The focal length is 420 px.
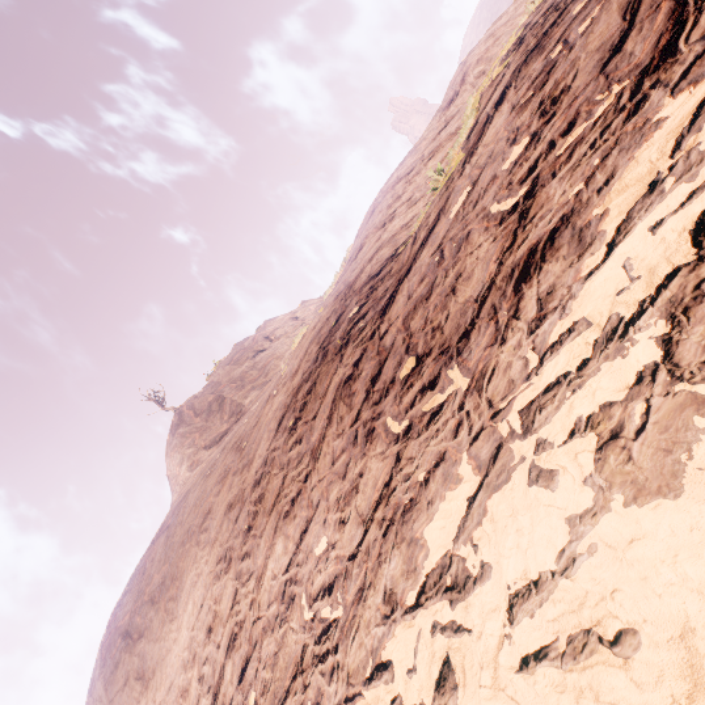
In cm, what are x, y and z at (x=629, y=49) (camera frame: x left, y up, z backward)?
(-254, 279, -406)

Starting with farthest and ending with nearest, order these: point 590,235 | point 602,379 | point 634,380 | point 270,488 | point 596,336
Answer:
1. point 270,488
2. point 590,235
3. point 596,336
4. point 602,379
5. point 634,380

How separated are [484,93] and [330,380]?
638 cm

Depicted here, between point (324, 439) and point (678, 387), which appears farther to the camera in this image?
point (324, 439)

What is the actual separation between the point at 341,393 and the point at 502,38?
38.5ft

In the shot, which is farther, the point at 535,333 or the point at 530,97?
the point at 530,97

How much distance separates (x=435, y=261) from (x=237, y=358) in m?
29.5

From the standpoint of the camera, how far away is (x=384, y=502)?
4.90 metres

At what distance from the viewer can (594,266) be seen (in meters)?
3.07

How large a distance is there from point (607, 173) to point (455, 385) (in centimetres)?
224

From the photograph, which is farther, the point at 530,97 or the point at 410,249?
the point at 410,249

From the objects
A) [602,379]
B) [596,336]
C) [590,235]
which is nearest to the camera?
[602,379]

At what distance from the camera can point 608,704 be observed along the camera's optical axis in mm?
1517

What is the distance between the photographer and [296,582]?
665 cm

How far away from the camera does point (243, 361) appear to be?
108 ft

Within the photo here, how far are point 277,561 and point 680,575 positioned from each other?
7.57 metres

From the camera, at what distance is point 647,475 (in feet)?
6.04

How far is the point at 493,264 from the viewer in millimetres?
4766

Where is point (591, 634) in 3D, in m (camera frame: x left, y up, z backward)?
(-0.98, -1.16, -1.74)

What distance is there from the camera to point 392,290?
771 cm

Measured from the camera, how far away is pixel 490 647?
7.59ft

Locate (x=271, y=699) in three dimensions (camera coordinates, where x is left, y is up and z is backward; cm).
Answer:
(118, -503, -591)

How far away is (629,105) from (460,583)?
4.06m
